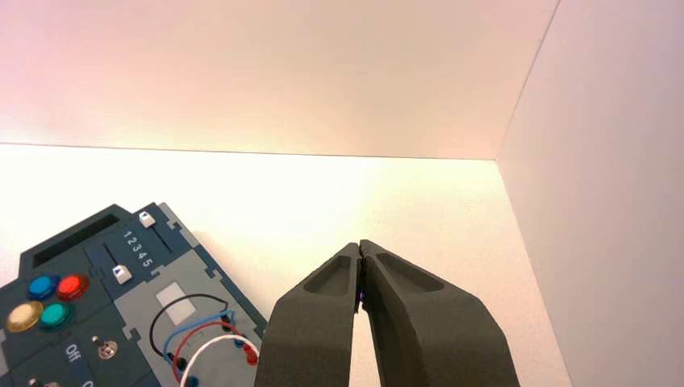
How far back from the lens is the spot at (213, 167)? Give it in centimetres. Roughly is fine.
64 cm
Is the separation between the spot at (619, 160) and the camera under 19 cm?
no
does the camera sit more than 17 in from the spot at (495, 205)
yes
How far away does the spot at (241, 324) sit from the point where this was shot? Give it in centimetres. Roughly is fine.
36 cm
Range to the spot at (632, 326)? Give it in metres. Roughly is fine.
0.32 m
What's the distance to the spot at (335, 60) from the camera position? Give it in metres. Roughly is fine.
0.53 m
